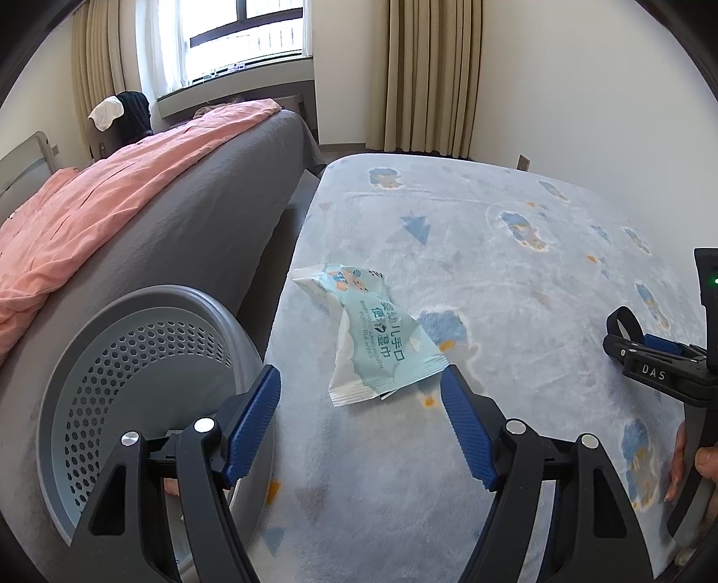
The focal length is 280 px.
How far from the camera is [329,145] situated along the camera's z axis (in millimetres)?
1748

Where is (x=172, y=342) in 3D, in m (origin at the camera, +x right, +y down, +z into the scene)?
(-0.204, 0.039, 0.247)

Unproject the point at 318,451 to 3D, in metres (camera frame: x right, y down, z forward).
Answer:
(-0.024, 0.084, 0.142)

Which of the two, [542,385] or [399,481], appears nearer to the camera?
[399,481]

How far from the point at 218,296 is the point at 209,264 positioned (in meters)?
0.065

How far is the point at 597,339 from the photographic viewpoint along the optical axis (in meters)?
0.187

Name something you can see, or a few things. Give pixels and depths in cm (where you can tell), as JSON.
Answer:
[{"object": "grey sheet", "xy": [215, 210], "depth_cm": 43.9}, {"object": "pink cover", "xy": [98, 197]}, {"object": "grey perforated waste bin", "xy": [134, 385], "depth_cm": 23.9}, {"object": "light-blue patterned blanket", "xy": [515, 250], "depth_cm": 26.8}, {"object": "crumpled pale-green wet-wipe packet", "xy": [374, 334], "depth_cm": 16.6}, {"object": "window", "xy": [242, 40]}]

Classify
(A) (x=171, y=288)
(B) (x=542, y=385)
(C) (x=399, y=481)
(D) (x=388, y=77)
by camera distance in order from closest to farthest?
(C) (x=399, y=481)
(B) (x=542, y=385)
(A) (x=171, y=288)
(D) (x=388, y=77)

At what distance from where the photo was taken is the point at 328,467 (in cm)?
13.6

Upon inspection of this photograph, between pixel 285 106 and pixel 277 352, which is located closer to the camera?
pixel 277 352

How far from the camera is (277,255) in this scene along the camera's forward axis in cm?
102.6

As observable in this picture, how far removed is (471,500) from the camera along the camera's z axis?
0.118m

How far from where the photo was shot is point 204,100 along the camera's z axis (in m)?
1.489

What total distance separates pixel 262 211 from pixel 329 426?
621 mm

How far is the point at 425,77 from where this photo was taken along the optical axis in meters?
1.234

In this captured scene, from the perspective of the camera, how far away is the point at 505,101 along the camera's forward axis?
100.5 cm

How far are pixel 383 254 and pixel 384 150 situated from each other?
66.99 inches

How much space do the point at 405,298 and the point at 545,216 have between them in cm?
29.3
